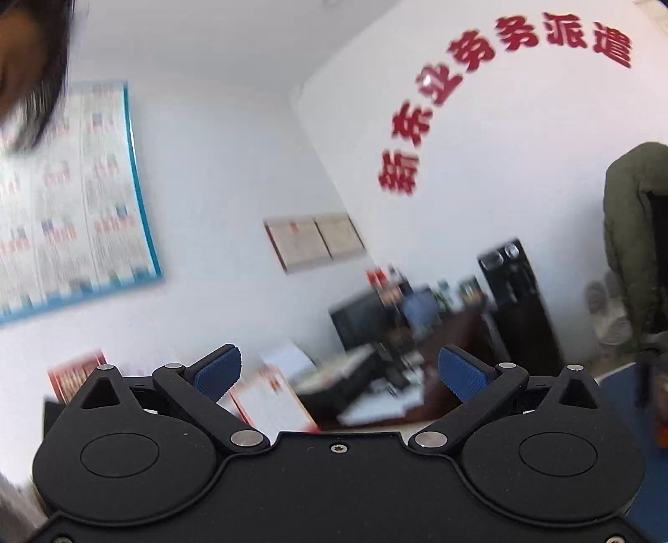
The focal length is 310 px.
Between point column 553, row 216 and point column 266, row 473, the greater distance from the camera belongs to point column 553, row 216.
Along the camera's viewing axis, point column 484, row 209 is 5.6 feet out.
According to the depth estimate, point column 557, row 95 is 4.1 feet from the camera.
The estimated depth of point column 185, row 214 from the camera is 4.5 feet.
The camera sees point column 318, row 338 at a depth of 5.3 feet.
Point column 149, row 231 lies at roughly 3.9 feet from the camera.
